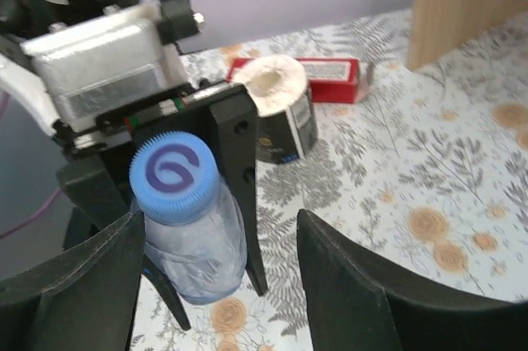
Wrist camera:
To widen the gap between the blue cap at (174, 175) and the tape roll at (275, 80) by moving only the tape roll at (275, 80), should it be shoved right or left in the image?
right
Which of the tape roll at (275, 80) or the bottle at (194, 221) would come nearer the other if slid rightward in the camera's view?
the bottle
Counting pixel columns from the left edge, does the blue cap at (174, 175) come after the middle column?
no
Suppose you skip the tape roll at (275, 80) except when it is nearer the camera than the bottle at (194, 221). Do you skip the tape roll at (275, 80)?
yes
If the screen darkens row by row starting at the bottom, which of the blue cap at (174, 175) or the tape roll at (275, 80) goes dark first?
the blue cap
